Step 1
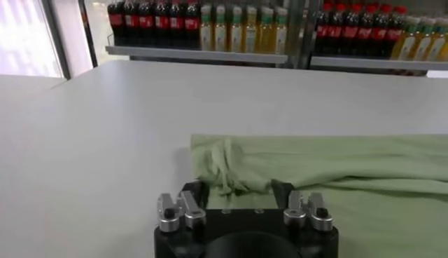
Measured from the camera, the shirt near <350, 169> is 25.3 cm away.
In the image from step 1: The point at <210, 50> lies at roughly 112.5 cm from the camera.
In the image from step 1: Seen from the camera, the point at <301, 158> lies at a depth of 27.4 cm.
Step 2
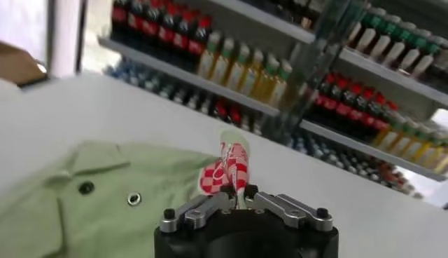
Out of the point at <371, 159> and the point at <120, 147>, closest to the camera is the point at <120, 147>.
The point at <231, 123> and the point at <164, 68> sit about 41.0 cm from each other.
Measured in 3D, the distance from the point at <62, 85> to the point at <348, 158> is 142.2 cm.
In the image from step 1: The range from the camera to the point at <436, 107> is 45.6 cm.
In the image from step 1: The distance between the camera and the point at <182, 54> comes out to 112.0 cm.
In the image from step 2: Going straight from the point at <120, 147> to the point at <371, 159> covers 149.5 cm.
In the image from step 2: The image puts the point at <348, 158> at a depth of 136.9 cm.
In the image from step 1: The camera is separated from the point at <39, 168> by 25.1 cm.
